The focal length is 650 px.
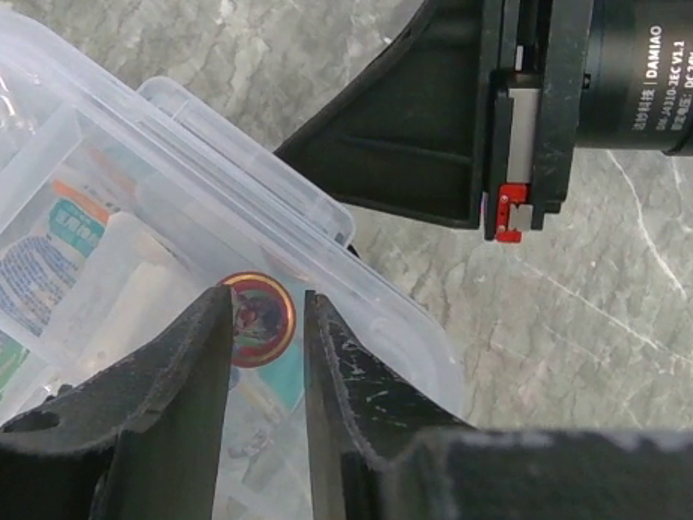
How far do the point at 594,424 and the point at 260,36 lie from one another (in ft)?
0.81

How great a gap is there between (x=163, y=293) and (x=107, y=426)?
0.685 ft

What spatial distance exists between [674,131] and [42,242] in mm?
234

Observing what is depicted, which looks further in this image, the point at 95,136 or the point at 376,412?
the point at 95,136

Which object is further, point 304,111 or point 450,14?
point 304,111

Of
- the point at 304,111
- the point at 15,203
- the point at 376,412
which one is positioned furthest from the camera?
the point at 304,111

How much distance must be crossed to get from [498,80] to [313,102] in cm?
13.6

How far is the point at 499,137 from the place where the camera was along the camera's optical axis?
0.19 meters

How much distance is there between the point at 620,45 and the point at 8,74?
15.8 centimetres

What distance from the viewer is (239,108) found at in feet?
0.98

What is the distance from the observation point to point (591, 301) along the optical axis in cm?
33.7

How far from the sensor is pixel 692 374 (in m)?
0.35

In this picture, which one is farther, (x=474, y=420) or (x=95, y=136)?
(x=474, y=420)

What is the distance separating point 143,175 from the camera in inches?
6.34

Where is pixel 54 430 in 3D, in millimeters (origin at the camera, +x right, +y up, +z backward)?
(-32, -19, -70)

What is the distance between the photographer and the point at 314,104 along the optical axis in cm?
31.0

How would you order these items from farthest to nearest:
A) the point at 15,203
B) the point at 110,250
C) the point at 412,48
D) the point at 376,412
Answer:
the point at 110,250 → the point at 412,48 → the point at 15,203 → the point at 376,412

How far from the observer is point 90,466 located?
50mm

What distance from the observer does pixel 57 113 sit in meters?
0.15

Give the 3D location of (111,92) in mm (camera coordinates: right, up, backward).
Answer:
(-58, 42, -155)

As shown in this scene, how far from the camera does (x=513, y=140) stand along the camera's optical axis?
19.1cm

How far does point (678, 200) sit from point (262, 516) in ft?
0.98

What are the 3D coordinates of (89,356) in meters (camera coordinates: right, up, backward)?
(-0.107, -0.040, -0.263)
